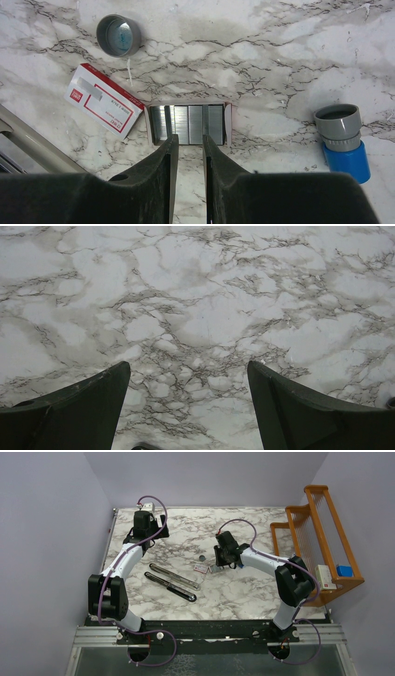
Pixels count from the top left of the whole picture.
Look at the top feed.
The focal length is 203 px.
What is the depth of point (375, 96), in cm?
16.2
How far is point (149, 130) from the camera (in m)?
0.195
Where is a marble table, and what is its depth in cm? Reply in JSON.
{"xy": [279, 56], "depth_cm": 16.3}
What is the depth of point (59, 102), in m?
0.202
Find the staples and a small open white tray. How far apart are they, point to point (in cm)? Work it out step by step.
Staples: at (195, 122), depth ≈ 18.8 cm
Small open white tray: at (149, 126), depth ≈ 19.3 cm
Gap in the image plane ≈ 4.5 cm
Depth gap = 19.3 - 18.8 = 0.5 cm
Straight-line distance = √(gap in the image plane² + depth gap²) = √(4.5² + 0.5²) = 4.5 cm
